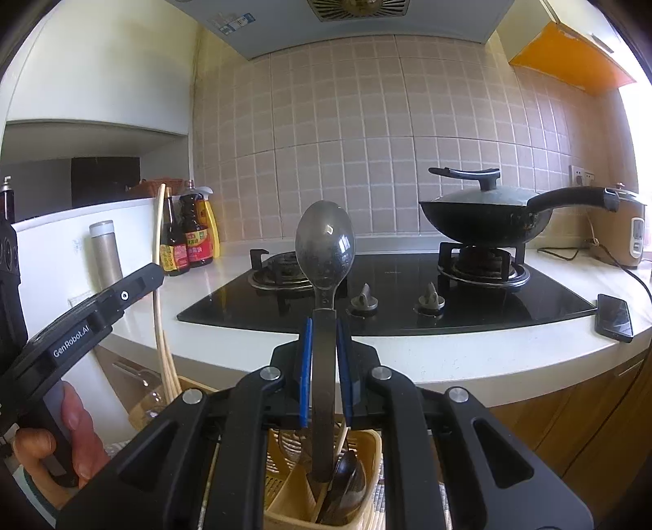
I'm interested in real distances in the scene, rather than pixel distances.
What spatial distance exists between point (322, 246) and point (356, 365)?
6.8 centimetres

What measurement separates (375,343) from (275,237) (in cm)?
63.7

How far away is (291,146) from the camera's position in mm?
753

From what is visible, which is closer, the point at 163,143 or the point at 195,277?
the point at 195,277

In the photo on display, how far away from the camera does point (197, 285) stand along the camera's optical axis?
1.840 ft

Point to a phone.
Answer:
(614, 317)

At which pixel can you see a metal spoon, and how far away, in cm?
(325, 249), 13.4 cm

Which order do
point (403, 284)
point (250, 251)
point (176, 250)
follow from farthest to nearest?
point (176, 250), point (250, 251), point (403, 284)

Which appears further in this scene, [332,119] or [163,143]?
[163,143]

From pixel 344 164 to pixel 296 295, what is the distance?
48.0 cm

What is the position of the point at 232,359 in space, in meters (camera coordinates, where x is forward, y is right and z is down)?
(0.270, -0.110, 0.113)

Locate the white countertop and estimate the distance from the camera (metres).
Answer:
(448, 359), 0.234 metres

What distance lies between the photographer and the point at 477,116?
595 millimetres

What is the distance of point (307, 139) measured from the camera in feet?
2.416

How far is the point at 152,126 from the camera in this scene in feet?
1.961

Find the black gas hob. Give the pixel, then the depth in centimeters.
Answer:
(408, 294), 41.0 centimeters

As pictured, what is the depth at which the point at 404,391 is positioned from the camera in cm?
6.9

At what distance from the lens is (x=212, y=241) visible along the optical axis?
811 mm

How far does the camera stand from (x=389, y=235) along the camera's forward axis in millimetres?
752

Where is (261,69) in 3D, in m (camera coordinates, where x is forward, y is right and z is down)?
(0.687, -0.230, -0.711)

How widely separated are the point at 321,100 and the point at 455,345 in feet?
2.567
